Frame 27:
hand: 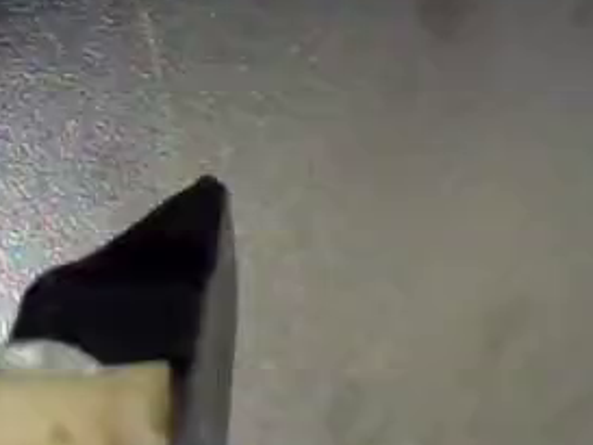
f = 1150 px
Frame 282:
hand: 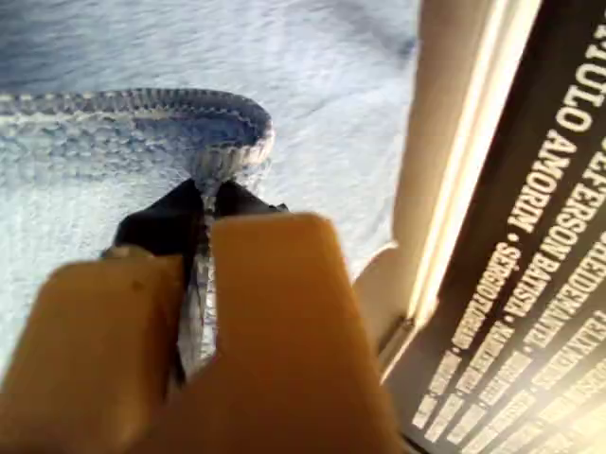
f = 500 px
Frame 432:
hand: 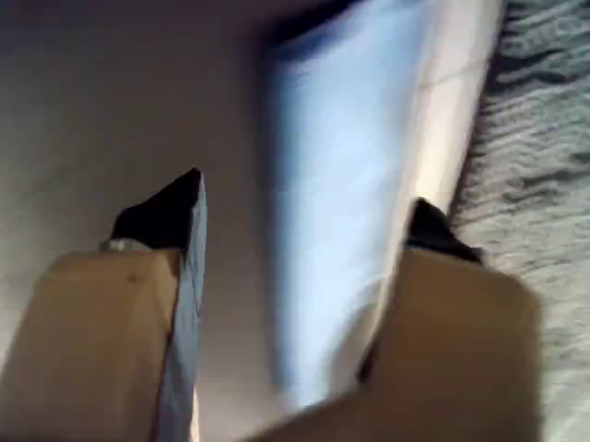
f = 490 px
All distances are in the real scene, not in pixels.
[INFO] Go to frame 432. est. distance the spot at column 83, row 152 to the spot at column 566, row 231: 42.5 centimeters
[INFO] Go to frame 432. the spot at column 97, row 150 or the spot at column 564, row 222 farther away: the spot at column 564, row 222
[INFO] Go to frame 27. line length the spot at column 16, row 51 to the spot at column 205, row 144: 2.0 centimeters
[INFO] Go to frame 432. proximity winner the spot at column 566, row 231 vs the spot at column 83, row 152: the spot at column 83, row 152
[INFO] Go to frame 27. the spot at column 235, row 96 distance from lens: 11.0 centimeters
